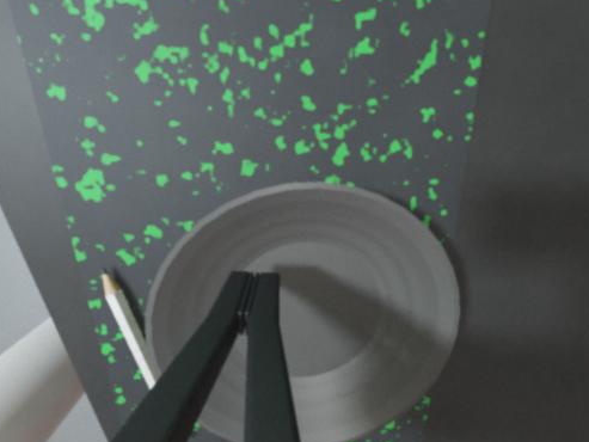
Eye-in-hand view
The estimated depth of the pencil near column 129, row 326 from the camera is 154 mm.
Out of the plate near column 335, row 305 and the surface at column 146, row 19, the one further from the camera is the plate near column 335, row 305.
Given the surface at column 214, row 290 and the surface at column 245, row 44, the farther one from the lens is the surface at column 214, row 290.
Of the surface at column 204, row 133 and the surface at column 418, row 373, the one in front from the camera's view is the surface at column 204, row 133.
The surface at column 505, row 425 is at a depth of 212 mm.
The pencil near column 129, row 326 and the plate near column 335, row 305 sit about 122 mm from each other.
